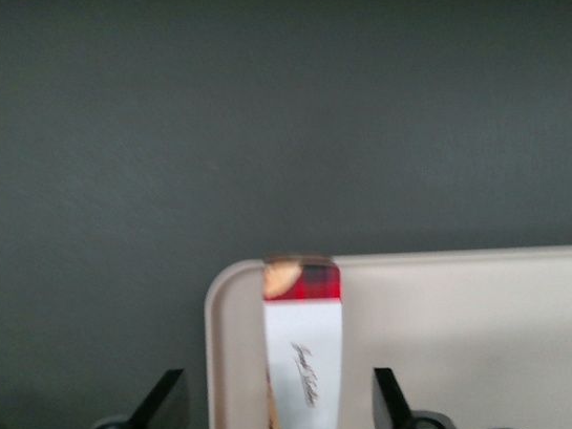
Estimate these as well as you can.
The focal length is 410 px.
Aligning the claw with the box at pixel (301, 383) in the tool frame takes 1.0 cm right and 1.3 cm down.
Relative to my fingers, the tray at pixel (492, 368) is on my right.
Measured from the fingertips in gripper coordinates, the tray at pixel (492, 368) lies 14.9 cm right, 5.8 cm down and 12.4 cm forward.
